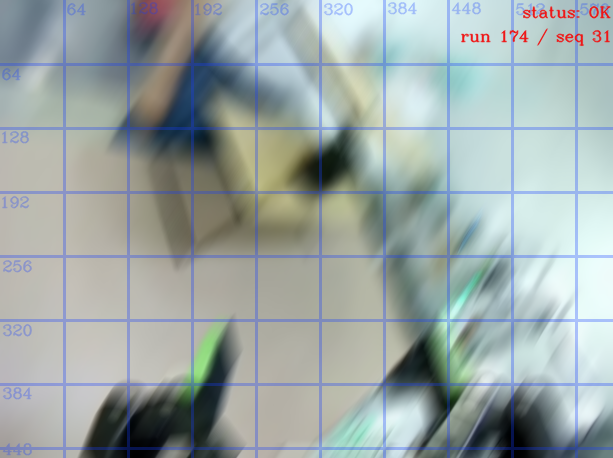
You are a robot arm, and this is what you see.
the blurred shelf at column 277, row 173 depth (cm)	55.4
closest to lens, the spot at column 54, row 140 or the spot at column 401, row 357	spot at column 54, row 140
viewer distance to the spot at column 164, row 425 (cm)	8.8
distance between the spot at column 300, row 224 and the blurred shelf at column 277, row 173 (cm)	33.5
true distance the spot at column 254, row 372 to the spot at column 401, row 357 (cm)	64.6
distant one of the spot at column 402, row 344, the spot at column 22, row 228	spot at column 402, row 344
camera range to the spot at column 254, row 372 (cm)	54.3
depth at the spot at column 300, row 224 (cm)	87.8
